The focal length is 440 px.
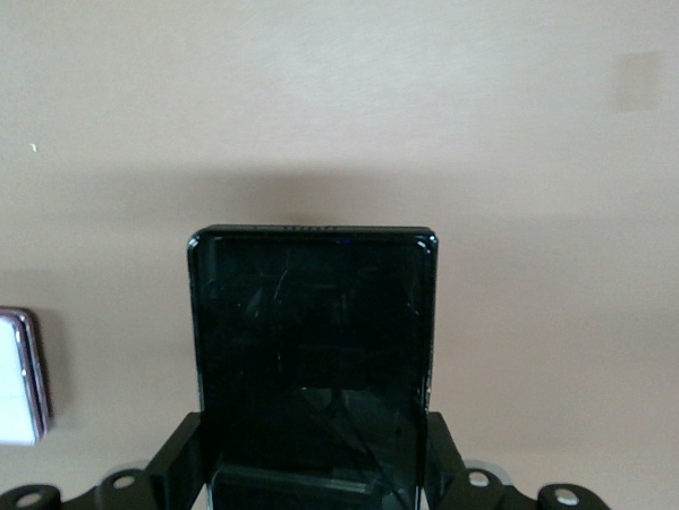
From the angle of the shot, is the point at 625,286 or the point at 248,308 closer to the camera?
the point at 248,308

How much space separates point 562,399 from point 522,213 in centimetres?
13.3

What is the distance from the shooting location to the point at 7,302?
0.260 meters

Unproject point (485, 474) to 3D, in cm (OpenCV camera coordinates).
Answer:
(3.7, 5.6, 10.9)

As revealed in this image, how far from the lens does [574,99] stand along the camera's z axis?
237mm

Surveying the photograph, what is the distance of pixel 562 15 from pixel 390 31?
8.9cm

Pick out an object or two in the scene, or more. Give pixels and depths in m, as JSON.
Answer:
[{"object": "long black phone", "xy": [313, 362], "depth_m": 0.131}]

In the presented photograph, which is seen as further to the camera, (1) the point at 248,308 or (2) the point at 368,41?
(2) the point at 368,41

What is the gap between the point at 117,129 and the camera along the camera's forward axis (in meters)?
0.234

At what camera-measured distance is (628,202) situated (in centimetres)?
25.4

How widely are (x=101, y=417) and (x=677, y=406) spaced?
15.22 inches

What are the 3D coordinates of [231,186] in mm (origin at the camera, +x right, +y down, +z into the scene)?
(-60, -38, 245)

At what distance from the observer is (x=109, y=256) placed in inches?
9.98

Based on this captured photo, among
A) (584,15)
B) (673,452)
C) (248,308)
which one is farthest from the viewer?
(673,452)

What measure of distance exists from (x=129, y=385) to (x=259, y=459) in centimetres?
17.8

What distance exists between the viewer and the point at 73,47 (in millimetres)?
223

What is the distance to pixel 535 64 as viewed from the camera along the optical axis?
0.232 metres

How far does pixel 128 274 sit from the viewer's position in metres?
0.257
